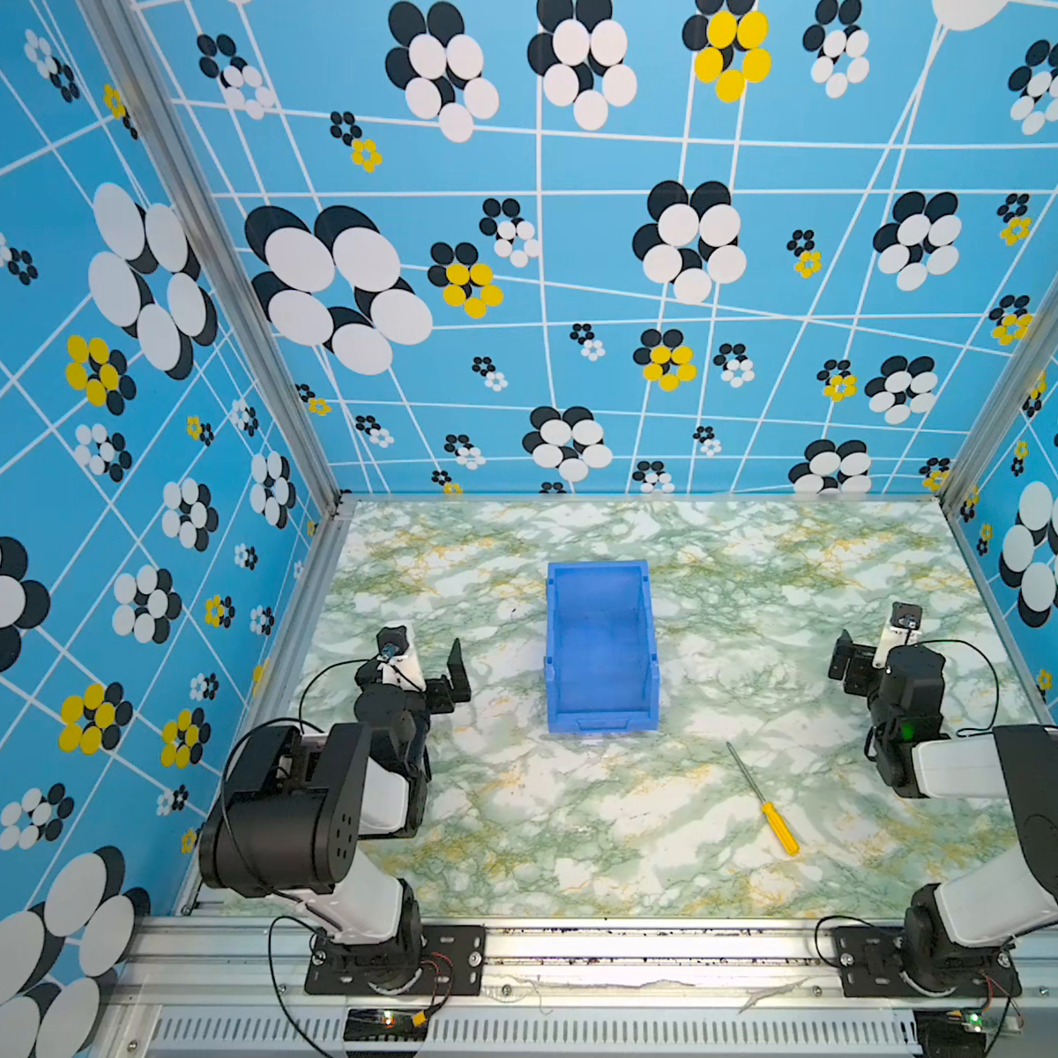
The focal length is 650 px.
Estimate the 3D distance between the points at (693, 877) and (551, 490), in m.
0.728
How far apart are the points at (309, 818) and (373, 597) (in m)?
0.660
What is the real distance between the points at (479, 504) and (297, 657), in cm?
40.8
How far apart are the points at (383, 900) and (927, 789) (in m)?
0.558
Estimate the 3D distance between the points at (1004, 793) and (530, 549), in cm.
78.5
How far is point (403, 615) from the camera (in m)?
1.062
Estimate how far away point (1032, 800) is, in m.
0.488
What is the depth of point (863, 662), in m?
0.856
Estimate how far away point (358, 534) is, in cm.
118.0
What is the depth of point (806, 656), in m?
1.015
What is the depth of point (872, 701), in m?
0.819
